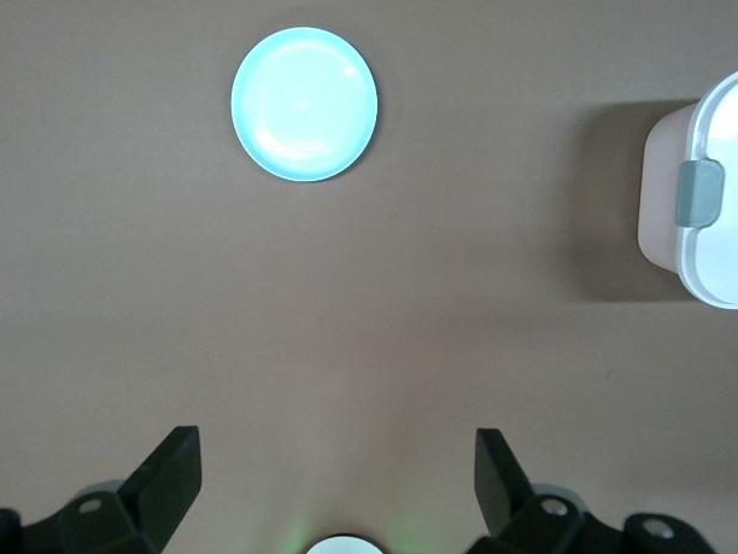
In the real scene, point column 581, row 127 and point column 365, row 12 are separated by 30.8 cm, point to point.
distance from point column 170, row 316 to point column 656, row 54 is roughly 72.4 cm
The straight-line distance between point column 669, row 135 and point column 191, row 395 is 70.3 cm.
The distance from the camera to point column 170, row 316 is 66.2 cm.
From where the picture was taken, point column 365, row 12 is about 57.9 cm away.
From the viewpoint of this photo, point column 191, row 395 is 68.3 cm away.
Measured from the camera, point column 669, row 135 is 52.0 cm away.
